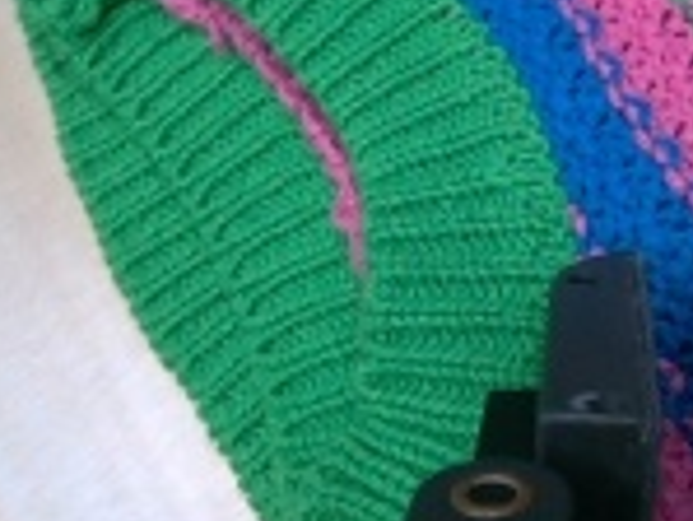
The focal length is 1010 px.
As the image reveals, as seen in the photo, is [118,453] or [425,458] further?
[118,453]

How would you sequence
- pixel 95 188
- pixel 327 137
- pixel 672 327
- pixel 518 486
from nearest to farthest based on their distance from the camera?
pixel 518 486 → pixel 672 327 → pixel 327 137 → pixel 95 188

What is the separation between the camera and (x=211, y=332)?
4.64 inches

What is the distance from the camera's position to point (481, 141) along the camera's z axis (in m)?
0.099

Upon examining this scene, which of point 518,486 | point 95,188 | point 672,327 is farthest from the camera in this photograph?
point 95,188

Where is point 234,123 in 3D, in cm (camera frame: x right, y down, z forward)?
(-1.2, -1.6, 12.6)

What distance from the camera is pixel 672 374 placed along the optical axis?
0.087m

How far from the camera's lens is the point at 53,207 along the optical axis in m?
0.158

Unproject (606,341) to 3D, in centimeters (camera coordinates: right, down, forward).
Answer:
(2.0, 0.6, 7.5)

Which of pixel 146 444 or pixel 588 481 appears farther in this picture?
pixel 146 444

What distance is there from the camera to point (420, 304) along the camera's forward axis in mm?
98

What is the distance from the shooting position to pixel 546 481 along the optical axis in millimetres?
66

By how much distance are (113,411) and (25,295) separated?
0.077 feet

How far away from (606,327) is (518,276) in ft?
0.059

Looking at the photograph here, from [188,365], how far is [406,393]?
3.5cm

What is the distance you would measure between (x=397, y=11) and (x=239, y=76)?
2.5 centimetres

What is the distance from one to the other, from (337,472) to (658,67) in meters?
0.050

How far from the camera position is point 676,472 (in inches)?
3.36

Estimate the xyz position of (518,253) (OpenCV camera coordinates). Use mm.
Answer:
(16, -1, 94)

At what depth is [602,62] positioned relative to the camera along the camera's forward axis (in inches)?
3.76

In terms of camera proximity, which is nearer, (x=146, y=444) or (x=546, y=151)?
(x=546, y=151)

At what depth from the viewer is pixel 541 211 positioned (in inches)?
3.71

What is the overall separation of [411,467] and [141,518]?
5.3 centimetres
